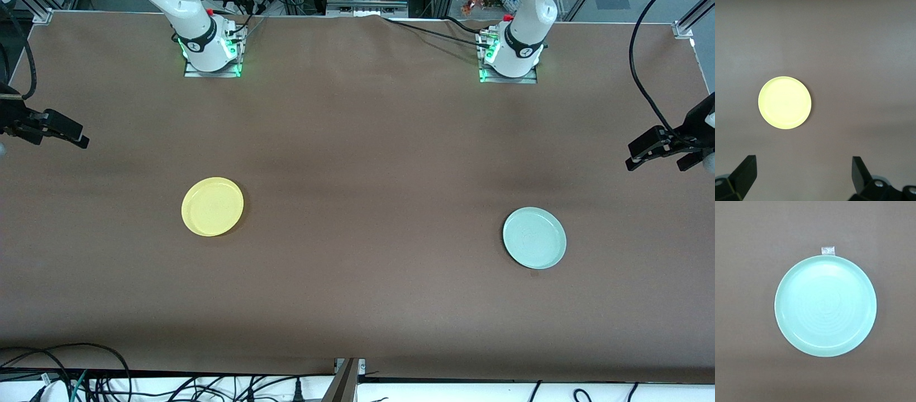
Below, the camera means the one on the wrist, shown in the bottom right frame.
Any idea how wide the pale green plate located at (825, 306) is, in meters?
approximately 0.19 m
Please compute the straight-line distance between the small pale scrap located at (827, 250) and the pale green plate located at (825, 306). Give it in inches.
approximately 4 in
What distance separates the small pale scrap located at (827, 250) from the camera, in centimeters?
approximately 59 cm
